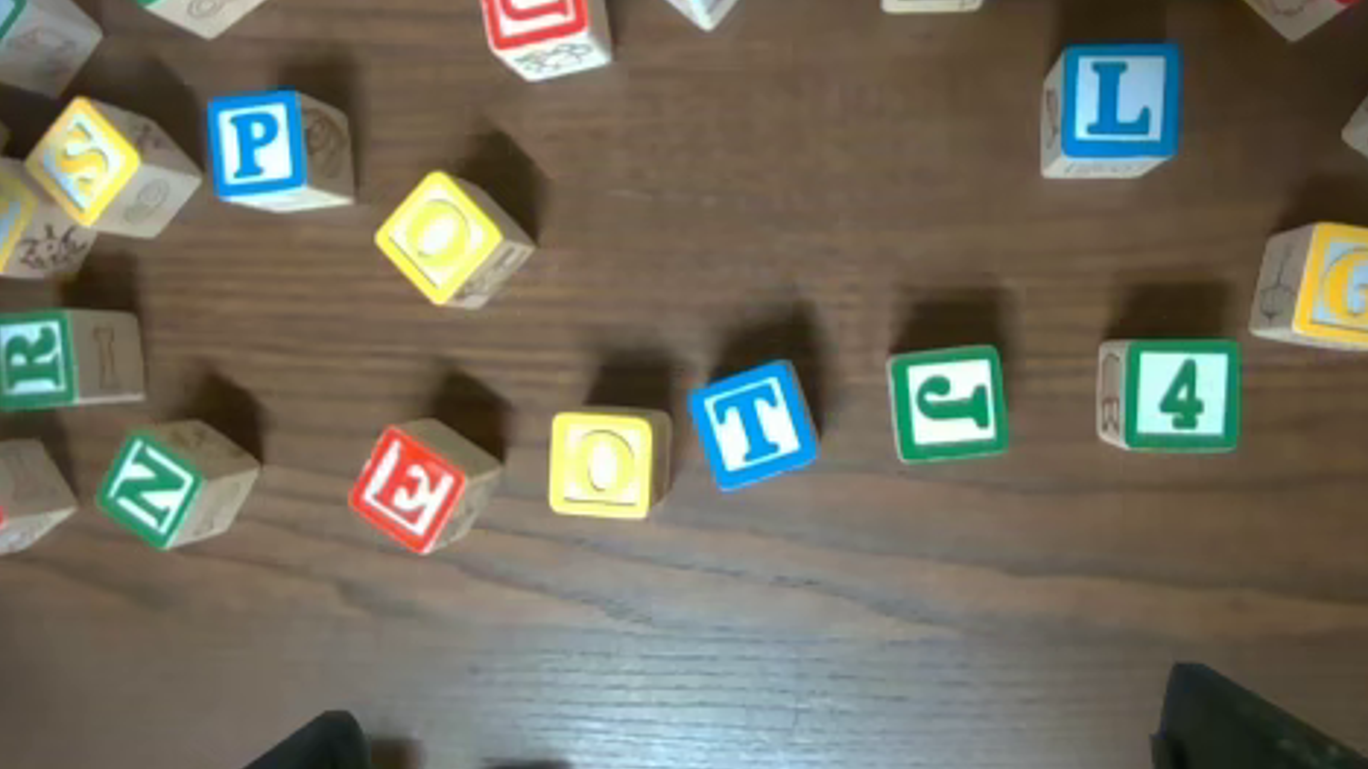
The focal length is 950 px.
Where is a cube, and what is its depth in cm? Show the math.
Pixel: (1164, 378)
Opposite edges: (1167, 340), (1167, 451)
Apparent size = 451 - 340 = 111 px
True size ≈ 3.0 cm
Distance = focal length * true size / apparent size = 950 * 3.0 / 111 = 25.7 cm
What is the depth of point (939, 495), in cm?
29.7
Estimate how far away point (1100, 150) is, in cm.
25.6
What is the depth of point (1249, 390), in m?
0.284
